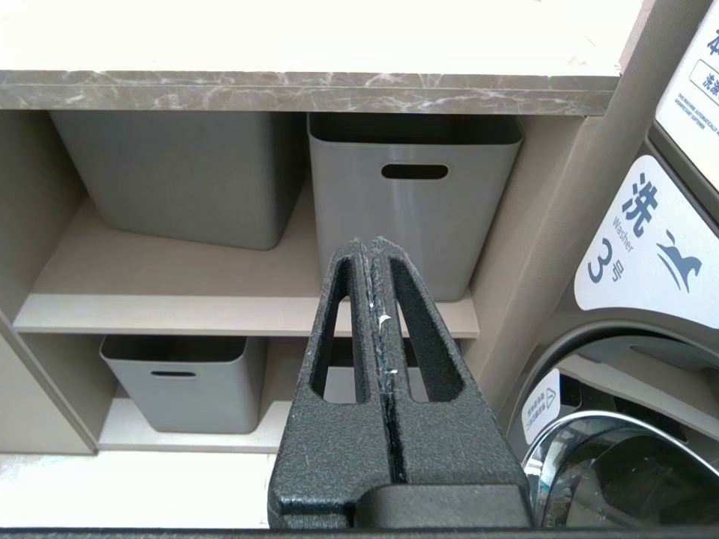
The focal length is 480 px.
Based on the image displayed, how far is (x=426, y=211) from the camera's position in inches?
25.08

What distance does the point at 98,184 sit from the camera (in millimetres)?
776

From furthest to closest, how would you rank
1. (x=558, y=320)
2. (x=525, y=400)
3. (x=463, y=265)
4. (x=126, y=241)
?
(x=126, y=241), (x=463, y=265), (x=525, y=400), (x=558, y=320)

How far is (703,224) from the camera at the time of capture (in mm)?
316

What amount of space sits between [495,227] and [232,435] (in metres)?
0.72

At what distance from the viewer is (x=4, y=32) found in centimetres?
43.4

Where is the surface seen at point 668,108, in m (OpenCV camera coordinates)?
(0.211, -0.110, 0.346)

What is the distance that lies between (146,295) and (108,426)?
443 millimetres

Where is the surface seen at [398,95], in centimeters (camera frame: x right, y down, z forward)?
(3.2, -15.0, 42.0)

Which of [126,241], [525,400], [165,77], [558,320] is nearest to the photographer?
[165,77]

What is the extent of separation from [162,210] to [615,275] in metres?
0.68

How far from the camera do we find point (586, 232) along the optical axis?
0.53 meters

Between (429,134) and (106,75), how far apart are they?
0.44m

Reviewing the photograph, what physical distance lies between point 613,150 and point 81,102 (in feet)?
1.59

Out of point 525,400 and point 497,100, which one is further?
point 525,400

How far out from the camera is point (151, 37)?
0.44 metres

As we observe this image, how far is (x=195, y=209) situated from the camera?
79.2cm

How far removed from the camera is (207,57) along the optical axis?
16.27 inches

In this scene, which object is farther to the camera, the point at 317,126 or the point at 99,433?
the point at 99,433

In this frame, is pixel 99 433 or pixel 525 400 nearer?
pixel 525 400

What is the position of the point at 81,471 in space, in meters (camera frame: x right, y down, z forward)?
(-0.592, 0.430, 0.987)

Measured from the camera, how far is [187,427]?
3.307ft

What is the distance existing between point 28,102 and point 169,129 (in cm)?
27.3
